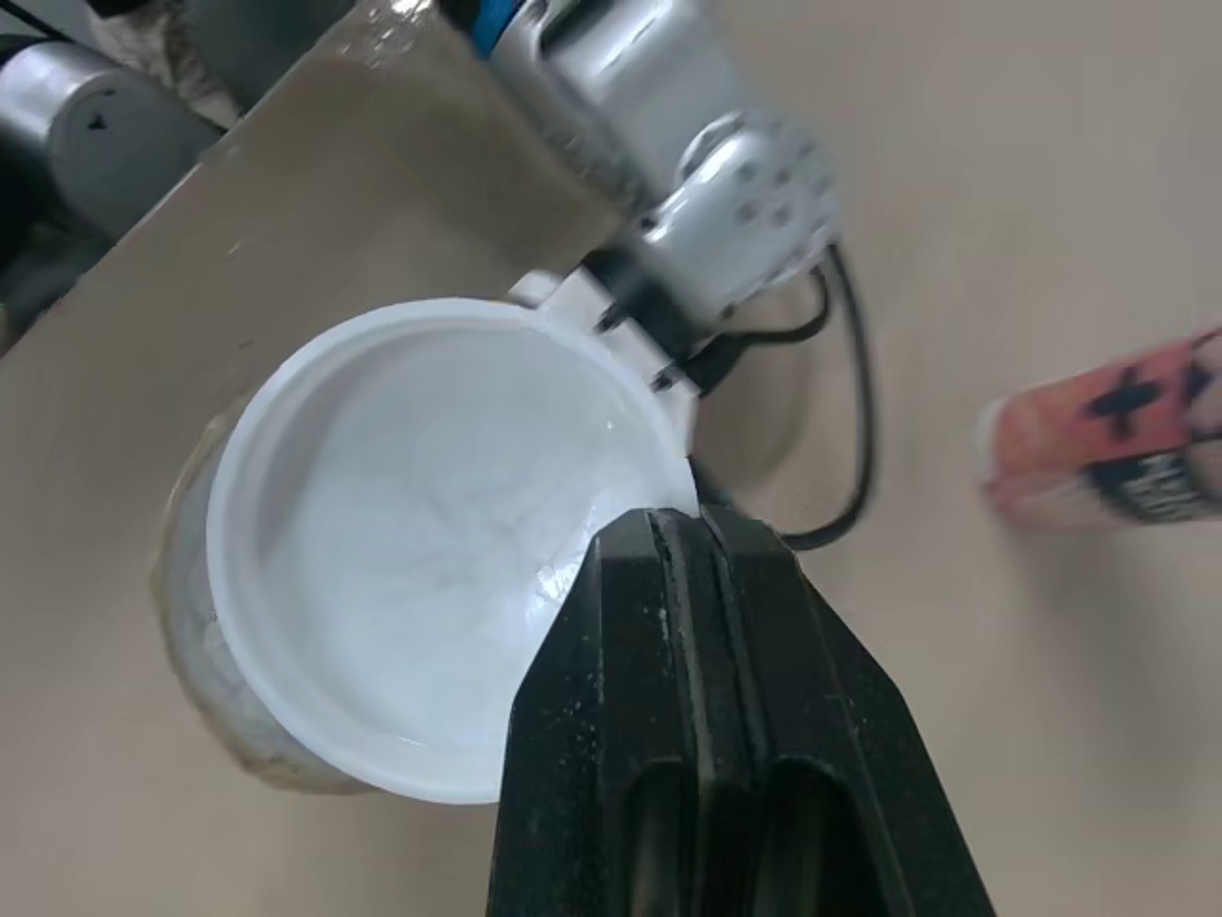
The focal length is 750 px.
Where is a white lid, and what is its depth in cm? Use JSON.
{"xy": [422, 476], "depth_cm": 11.0}
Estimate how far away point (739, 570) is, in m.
0.07
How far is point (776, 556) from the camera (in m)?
0.07
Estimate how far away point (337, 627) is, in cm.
10.4
